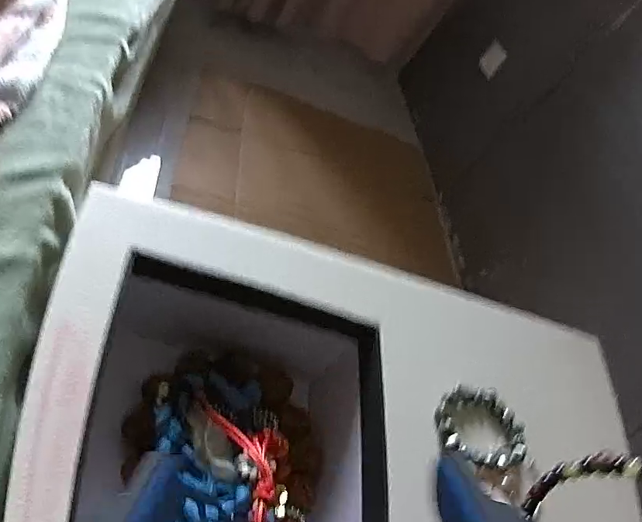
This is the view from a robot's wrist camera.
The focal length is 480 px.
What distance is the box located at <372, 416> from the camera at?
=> 170 mm
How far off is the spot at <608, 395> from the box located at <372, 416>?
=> 309 mm
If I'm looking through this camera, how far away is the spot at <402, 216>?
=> 1149 mm
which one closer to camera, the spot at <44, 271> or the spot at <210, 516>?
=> The spot at <210, 516>
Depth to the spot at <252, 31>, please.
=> 1398 mm
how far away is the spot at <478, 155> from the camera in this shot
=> 1160 mm
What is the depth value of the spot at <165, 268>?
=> 165 mm
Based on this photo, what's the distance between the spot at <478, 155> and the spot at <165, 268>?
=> 1130 mm
